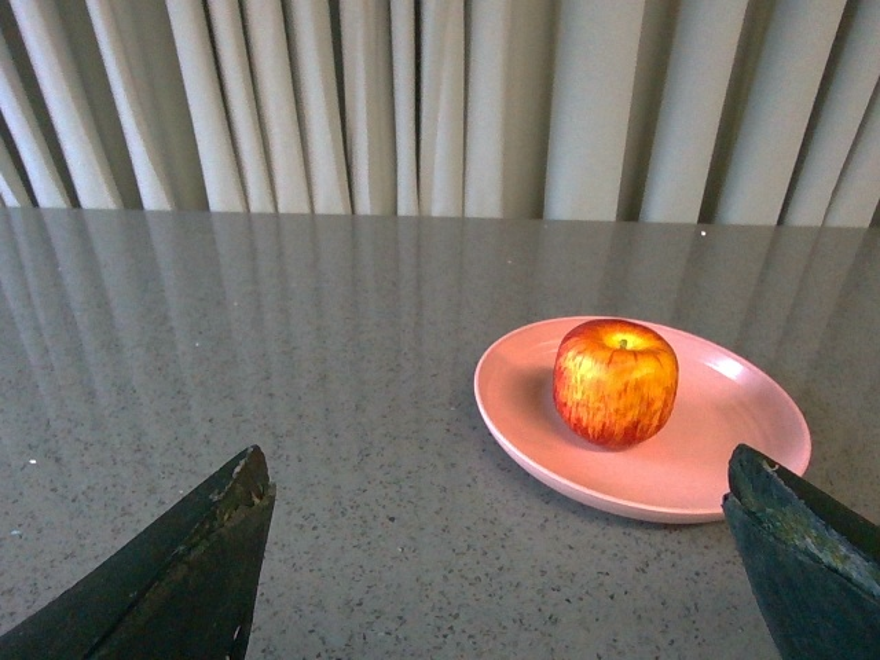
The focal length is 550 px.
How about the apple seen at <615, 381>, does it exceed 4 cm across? Yes
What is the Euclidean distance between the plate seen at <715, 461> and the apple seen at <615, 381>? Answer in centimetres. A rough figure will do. I get 9 cm.
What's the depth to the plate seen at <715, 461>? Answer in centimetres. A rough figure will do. Somewhere near 32 cm.
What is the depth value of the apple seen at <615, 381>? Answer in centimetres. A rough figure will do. 29 cm from the camera.
